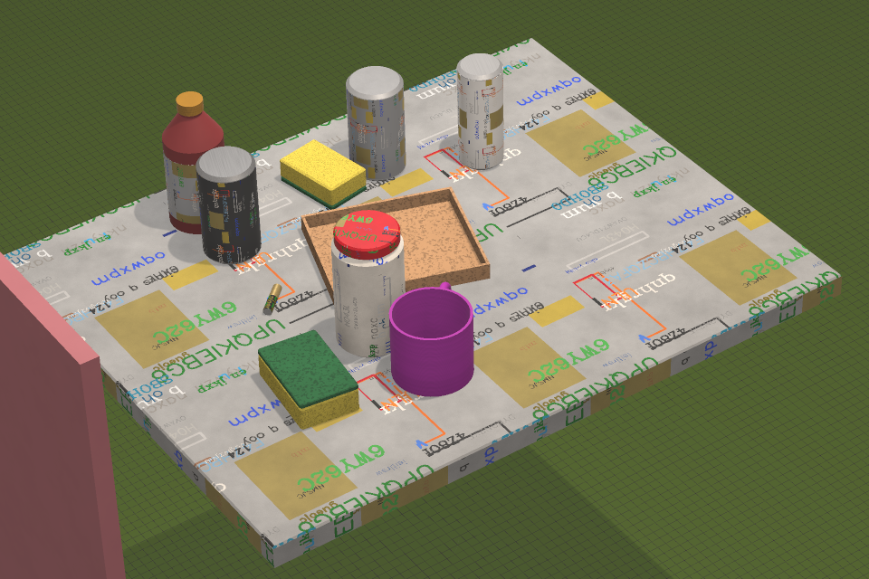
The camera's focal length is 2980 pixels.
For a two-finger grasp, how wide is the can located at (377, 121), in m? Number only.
0.06
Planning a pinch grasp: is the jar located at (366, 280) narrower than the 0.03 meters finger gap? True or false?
False
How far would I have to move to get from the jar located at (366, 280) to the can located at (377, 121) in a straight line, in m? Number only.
0.32
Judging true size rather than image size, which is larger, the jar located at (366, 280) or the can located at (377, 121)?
jar
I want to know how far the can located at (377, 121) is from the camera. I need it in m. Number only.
3.41
